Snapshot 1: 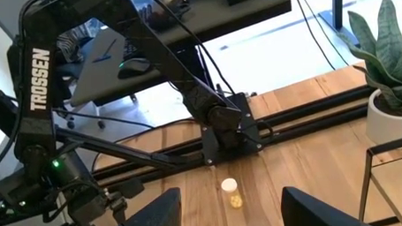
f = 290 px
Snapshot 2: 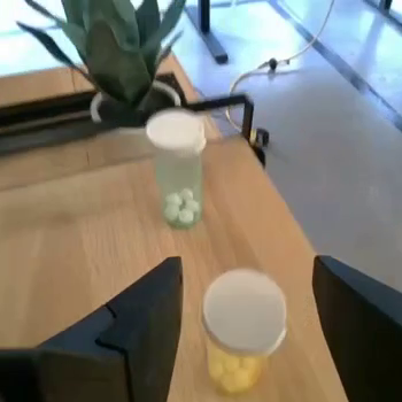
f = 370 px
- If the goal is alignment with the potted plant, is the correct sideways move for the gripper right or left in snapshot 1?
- right
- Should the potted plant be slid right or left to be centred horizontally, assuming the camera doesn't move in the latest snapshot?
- right
